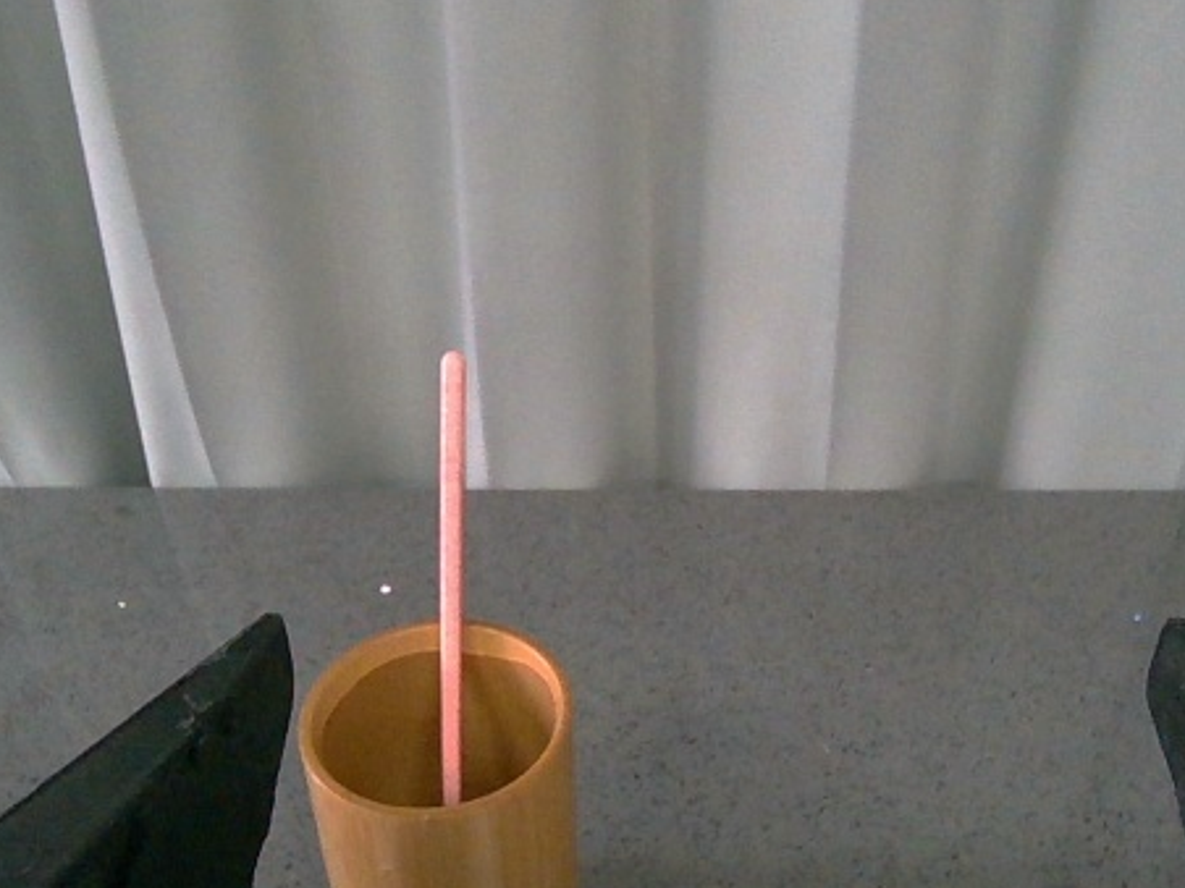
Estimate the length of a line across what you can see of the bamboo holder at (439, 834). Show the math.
True size ≈ 7.4 cm
Edges: (318, 830), (572, 821)
Size in pixels = sqrt((572 - 318)^2 + (830 - 821)^2) = 254 px
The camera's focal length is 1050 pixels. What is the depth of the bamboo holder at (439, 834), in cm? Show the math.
Distance from the camera = focal length * true size / size in pixels = 1050 * 7.4 / 254 = 30.6 cm
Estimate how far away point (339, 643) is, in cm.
52.7
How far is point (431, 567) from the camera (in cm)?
57.8
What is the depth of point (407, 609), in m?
0.548
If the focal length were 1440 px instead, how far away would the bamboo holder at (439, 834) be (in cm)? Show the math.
Distance from the camera = focal length * true size / size in pixels = 1440 * 7.4 / 254 = 42.0 cm
